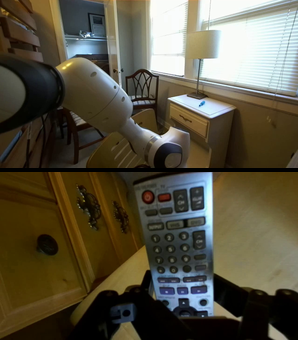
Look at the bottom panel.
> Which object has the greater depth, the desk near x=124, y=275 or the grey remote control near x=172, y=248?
the desk
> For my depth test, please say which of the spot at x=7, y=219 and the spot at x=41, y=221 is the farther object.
the spot at x=41, y=221
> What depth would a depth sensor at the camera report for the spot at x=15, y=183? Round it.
25 cm
